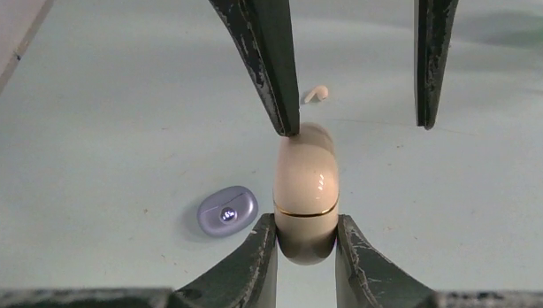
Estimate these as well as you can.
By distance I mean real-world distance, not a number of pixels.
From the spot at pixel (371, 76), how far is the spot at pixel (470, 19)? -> I'd say 0.166 m.
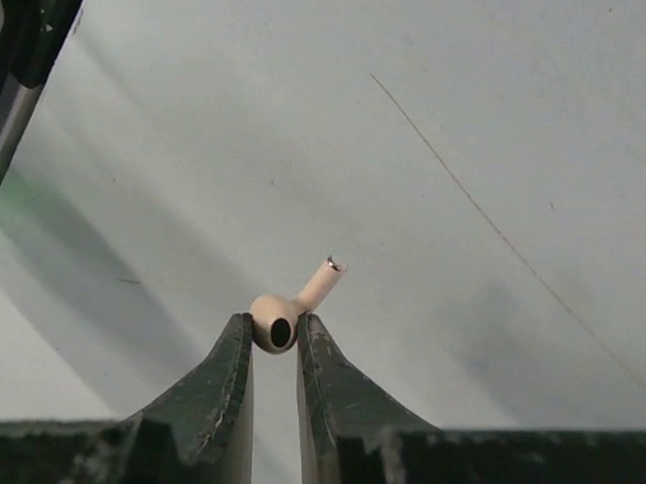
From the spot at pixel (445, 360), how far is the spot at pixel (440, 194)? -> I'd say 0.061 m.
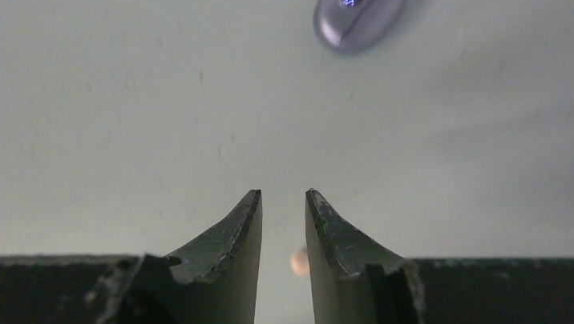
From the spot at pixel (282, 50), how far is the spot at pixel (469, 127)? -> I'd say 0.142 m.
